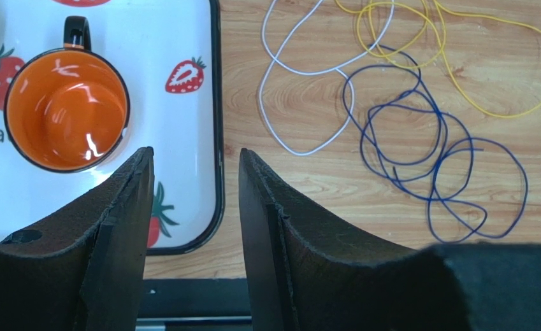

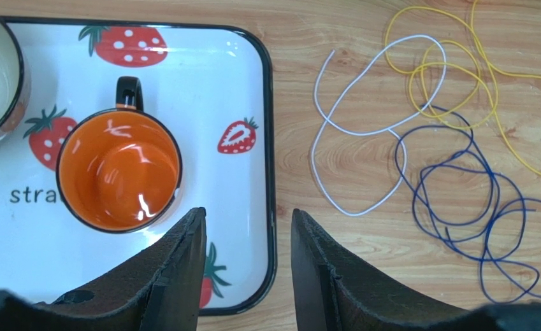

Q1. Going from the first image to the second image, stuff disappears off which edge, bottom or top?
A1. bottom

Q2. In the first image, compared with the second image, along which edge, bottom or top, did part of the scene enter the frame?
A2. bottom

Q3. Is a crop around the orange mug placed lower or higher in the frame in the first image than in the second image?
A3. higher

